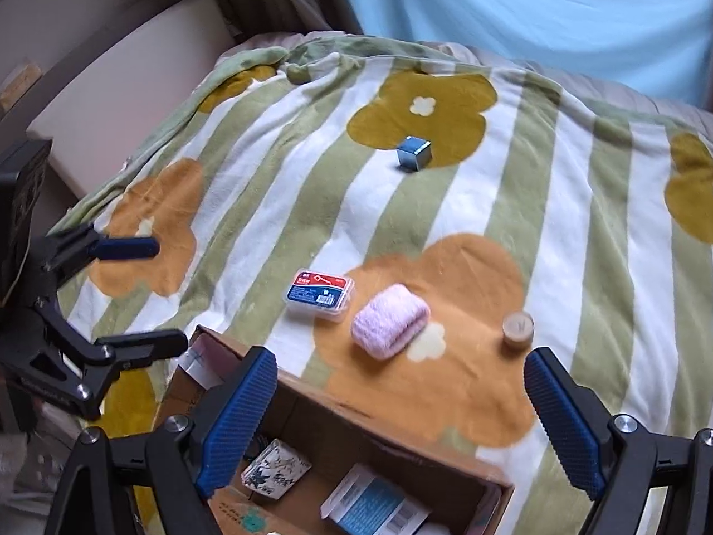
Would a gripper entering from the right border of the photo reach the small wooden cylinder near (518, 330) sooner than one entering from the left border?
yes

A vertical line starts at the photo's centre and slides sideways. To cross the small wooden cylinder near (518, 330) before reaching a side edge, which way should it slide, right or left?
right

